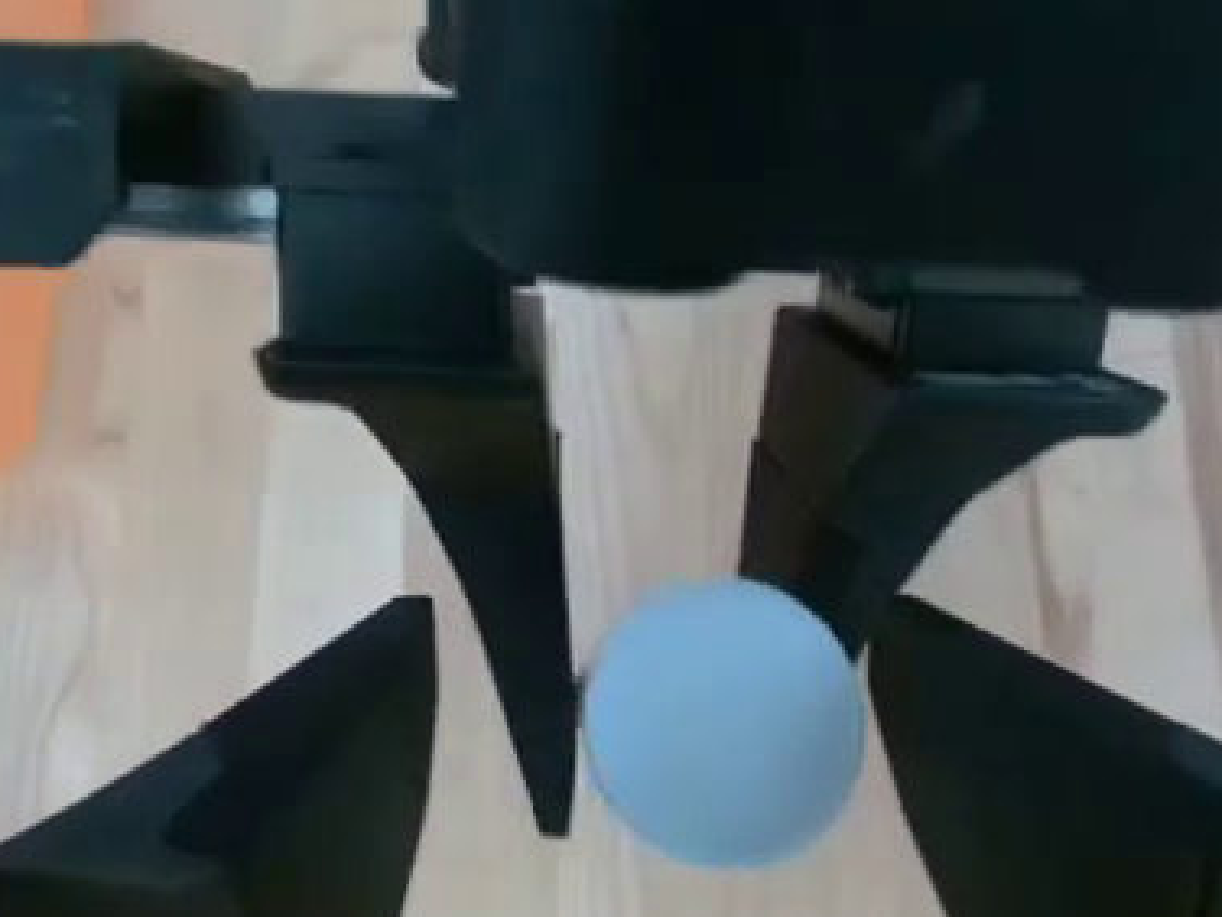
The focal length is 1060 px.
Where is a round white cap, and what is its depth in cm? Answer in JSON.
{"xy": [726, 710], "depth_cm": 9.7}
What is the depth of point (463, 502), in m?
0.12
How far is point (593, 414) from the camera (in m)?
0.33
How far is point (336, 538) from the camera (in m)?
0.33
